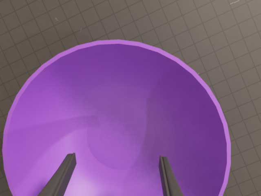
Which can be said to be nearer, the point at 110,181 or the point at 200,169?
the point at 200,169

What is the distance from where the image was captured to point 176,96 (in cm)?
16.2

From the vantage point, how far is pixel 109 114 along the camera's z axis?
0.19 meters

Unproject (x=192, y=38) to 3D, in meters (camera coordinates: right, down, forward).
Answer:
(0.065, -0.062, 0.184)

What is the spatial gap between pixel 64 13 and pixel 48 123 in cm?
11.5

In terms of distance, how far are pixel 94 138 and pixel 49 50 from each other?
0.11m

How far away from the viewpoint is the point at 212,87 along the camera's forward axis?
0.19 m

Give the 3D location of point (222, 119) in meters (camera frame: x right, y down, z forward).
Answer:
(0.068, 0.016, 0.131)

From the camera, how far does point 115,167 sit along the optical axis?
0.19 metres

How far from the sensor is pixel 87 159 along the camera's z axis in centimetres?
19.2

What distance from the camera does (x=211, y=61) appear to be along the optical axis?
0.607 feet

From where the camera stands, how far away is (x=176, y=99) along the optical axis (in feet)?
0.54

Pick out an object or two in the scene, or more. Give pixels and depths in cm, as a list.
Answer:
- bowl [117,124]: 19.0 cm

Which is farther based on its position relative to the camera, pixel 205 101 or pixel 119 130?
pixel 119 130

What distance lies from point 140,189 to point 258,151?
0.13m

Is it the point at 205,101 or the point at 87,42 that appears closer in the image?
the point at 205,101

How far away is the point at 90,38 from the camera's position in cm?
18.8

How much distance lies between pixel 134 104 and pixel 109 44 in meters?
0.07
